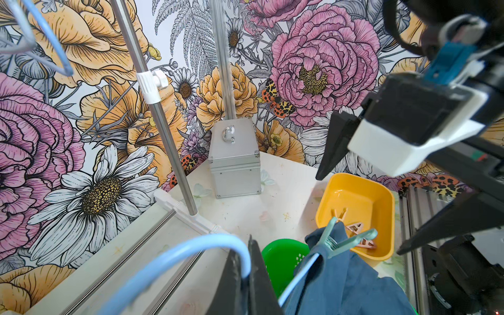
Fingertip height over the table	37.3 centimeters
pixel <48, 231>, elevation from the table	12.9 centimeters
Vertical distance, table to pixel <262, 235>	0.0 centimeters
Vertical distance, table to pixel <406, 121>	42.5 centimeters
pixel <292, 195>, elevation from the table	0.0 centimeters
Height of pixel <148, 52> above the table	42.8 centimeters
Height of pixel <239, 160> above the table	14.7 centimeters
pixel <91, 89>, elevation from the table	37.7 centimeters
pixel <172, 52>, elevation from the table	41.7 centimeters
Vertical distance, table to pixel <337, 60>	36.1 centimeters
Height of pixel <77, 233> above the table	7.6 centimeters
